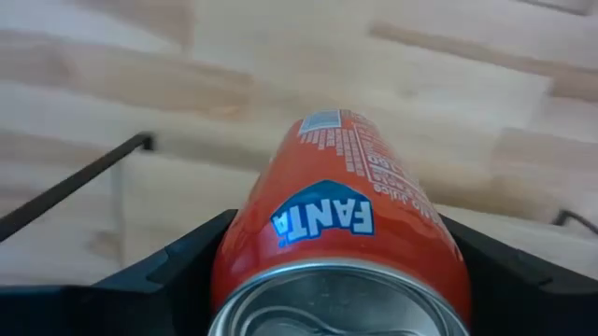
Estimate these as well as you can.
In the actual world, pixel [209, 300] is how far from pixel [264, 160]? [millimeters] 202 mm
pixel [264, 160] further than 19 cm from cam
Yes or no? Yes
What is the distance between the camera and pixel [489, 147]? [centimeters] 27.2 cm
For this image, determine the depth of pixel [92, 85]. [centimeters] 24.6 cm
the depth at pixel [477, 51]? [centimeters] 23.6 cm
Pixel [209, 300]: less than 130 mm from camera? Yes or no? Yes
